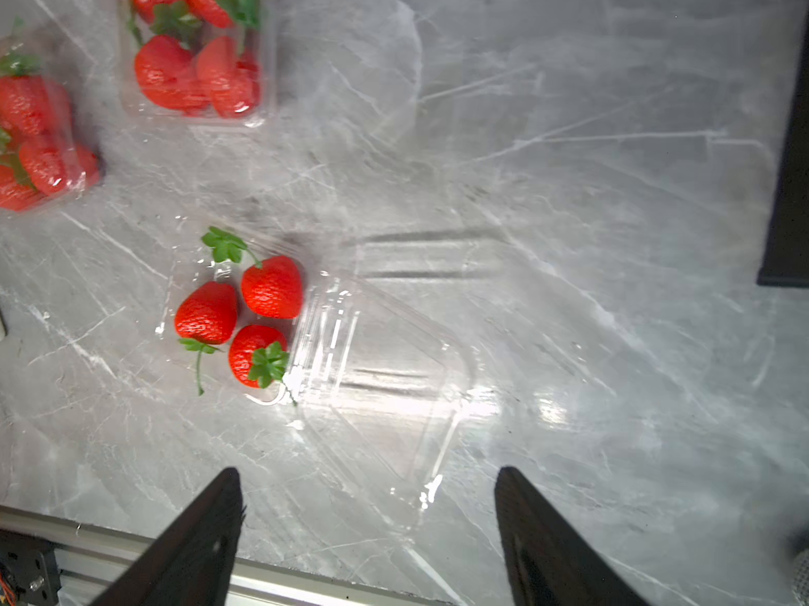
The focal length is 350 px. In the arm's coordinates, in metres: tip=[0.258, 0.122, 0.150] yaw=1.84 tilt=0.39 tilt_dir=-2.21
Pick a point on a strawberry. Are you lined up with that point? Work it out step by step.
Strawberry: pixel (208, 312)
Spot straight below the gripper: (424, 337)
Offset right in the picture: about -0.141 m
Offset up in the picture: about 0.013 m
Picture right, in the arm's axes = (cos(yaw), sin(yaw)) = (cos(1.84), sin(1.84)) = (-0.266, 0.964)
Picture up, in the arm's axes = (-sin(yaw), cos(yaw)) = (-0.964, -0.266)
Move = offset right * picture right + offset up * picture up = -0.141 * (-0.266, 0.964) + 0.013 * (-0.964, -0.266) = (0.025, -0.139) m
New position = tip + move = (0.258, 0.122) + (0.025, -0.139) = (0.283, -0.017) m
Length of the move = sqrt(0.025^2 + (-0.139)^2) = 0.141 m
Lined up (within 0.02 m)? 0.141 >= 0.02, so no
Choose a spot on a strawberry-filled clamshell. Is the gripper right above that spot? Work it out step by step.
Strawberry-filled clamshell: pixel (353, 376)
Spot straight below the gripper: (424, 337)
Offset right in the picture: about -0.049 m
Offset up in the picture: about -0.031 m
Picture right, in the arm's axes = (cos(yaw), sin(yaw)) = (cos(1.84), sin(1.84)) = (-0.266, 0.964)
Picture up, in the arm's axes = (-sin(yaw), cos(yaw)) = (-0.964, -0.266)
Move = offset right * picture right + offset up * picture up = -0.049 * (-0.266, 0.964) + (-0.031) * (-0.964, -0.266) = (0.043, -0.039) m
New position = tip + move = (0.258, 0.122) + (0.043, -0.039) = (0.301, 0.083) m
Length of the move = sqrt(0.043^2 + (-0.039)^2) = 0.058 m
Lined up (within 0.02 m)? 0.058 >= 0.02, so no
